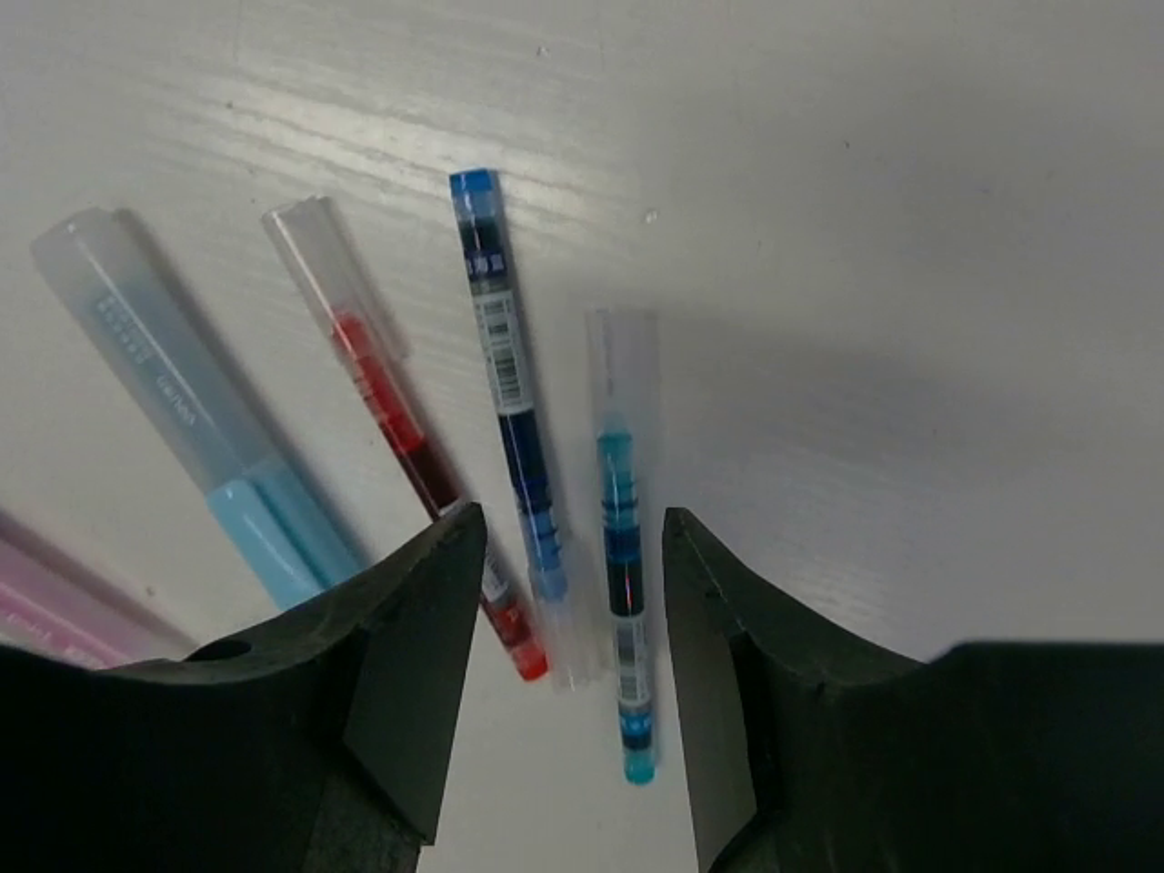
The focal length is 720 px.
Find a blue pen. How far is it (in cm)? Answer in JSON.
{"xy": [91, 262], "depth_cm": 17.2}
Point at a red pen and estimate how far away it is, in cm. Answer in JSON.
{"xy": [317, 255], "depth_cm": 17.5}
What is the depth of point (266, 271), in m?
0.180
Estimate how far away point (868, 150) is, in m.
0.160
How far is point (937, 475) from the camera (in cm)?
18.2
